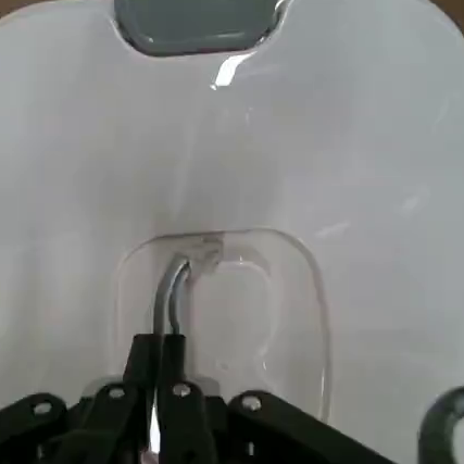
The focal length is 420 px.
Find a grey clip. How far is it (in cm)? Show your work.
Position in the image: (207, 12)
Opposite edges: (117, 20), (275, 5)
Apparent size = √((275 - 117)² + (20 - 5)²) = 159 px
True size ≈ 5.7 cm
Distance from the camera = focal length × true size / apparent size = 420 × 5.7 / 159 = 15.1 cm
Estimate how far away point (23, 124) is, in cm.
16.5
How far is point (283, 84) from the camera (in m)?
0.159
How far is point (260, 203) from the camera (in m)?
0.175
